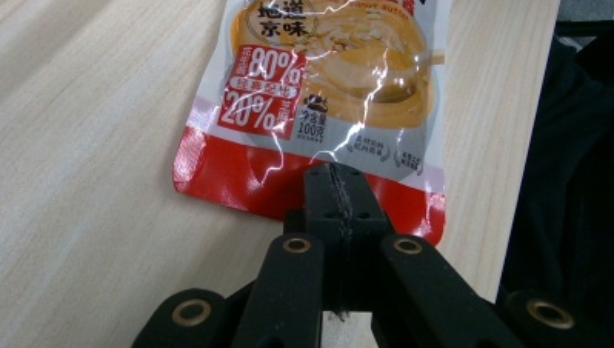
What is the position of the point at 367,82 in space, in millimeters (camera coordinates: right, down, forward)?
(20, -31, 113)

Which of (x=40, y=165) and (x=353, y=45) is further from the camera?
(x=353, y=45)

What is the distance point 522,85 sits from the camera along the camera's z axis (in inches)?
6.30

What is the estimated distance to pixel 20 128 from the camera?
3.65 inches

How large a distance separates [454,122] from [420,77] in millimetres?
31

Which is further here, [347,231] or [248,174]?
[248,174]

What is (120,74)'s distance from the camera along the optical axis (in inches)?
4.12

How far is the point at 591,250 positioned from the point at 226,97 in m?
0.241

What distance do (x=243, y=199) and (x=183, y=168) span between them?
20mm

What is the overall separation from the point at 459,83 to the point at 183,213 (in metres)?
0.126

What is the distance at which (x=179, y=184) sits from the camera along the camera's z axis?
0.326 ft

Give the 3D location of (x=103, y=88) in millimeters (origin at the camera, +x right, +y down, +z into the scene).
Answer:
(-63, -27, 102)

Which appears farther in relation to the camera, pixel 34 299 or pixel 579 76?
pixel 579 76

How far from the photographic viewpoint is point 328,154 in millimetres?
99

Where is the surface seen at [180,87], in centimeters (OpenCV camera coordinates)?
(-4.2, -2.9, 11.0)

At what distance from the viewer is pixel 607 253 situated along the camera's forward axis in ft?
0.681

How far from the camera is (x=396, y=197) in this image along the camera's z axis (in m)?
0.111

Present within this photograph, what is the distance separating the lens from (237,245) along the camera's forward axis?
0.104 m

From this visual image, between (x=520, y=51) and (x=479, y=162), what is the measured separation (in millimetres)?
70

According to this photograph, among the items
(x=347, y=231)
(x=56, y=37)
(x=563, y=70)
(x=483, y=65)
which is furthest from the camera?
(x=563, y=70)

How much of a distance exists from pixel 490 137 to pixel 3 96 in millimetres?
175

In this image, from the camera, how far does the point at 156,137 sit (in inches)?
4.08

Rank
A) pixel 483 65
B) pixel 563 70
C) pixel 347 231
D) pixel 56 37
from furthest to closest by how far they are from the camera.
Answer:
pixel 563 70
pixel 483 65
pixel 56 37
pixel 347 231
